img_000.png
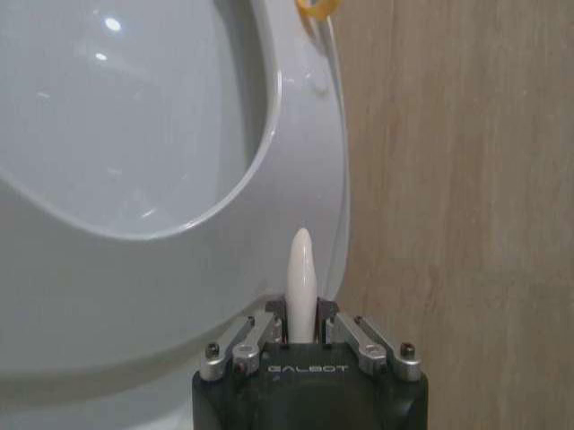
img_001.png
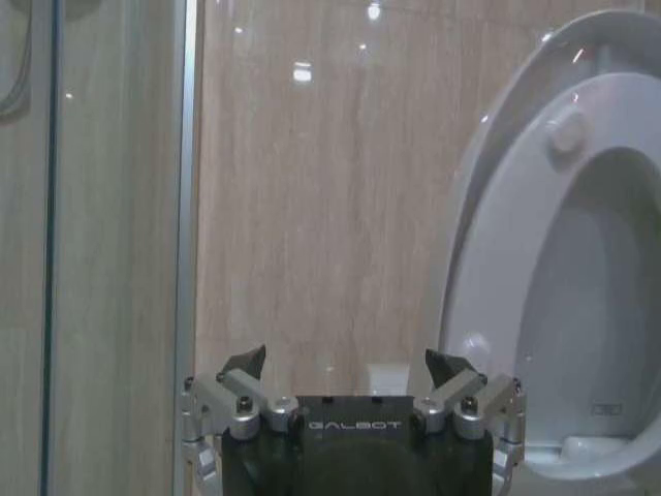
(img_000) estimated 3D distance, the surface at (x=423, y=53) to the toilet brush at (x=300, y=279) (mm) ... 520
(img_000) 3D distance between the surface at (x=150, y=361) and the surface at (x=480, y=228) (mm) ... 485
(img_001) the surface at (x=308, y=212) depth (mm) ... 784
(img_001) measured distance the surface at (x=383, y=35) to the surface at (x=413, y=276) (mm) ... 439
